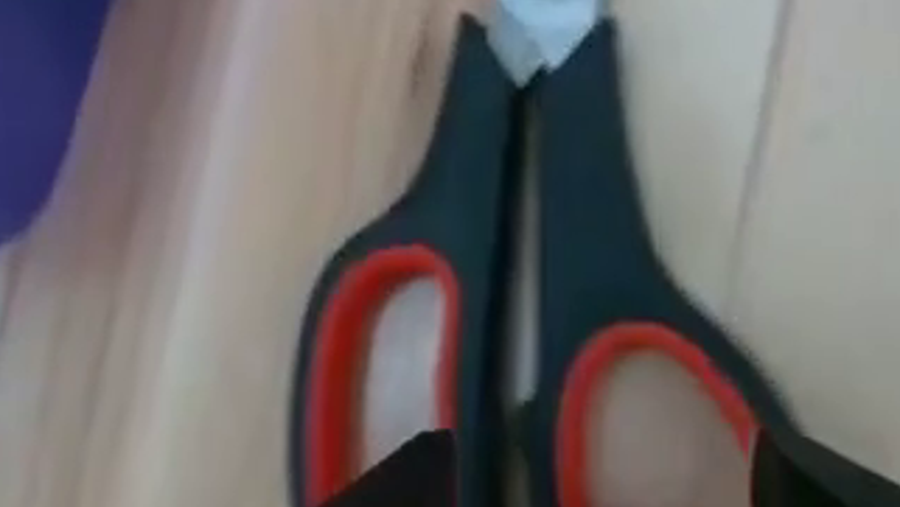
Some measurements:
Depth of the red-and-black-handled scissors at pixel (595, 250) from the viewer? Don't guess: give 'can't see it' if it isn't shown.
around 12.9cm
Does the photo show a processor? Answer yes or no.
no
